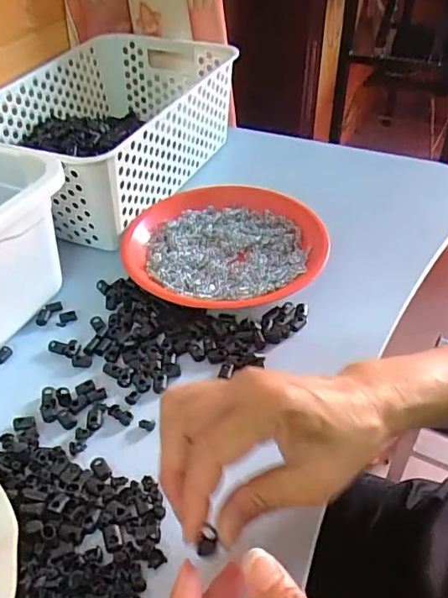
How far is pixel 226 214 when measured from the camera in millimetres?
574

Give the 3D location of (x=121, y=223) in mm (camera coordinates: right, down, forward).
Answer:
(-103, -75, 541)

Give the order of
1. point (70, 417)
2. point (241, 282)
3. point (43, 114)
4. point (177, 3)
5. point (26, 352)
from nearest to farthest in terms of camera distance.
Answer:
1. point (70, 417)
2. point (26, 352)
3. point (241, 282)
4. point (43, 114)
5. point (177, 3)

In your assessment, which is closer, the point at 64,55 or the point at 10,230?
the point at 10,230

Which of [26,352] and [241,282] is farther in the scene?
[241,282]

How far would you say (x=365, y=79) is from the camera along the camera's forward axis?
1823 mm

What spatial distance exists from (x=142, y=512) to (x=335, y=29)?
1.54 metres

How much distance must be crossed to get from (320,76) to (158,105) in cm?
117.5

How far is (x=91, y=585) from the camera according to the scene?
29.4 centimetres

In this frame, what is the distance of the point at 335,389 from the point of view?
0.30 m

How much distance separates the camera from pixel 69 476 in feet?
1.16

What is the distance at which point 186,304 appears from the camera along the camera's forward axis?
462 millimetres

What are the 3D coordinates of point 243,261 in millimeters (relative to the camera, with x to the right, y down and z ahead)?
(19, -36, 527)

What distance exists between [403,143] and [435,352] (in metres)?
2.10

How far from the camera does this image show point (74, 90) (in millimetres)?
680

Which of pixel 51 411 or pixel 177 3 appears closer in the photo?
pixel 51 411

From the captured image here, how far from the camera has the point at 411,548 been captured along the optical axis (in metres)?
0.44

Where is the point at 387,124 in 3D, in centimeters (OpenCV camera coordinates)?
(62.0, -66.1, 211.1)

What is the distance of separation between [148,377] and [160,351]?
28mm

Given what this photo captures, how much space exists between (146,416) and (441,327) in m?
1.31

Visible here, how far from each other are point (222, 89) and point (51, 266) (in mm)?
307

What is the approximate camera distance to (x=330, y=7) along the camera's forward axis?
1432 mm

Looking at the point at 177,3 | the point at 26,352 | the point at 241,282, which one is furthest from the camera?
the point at 177,3
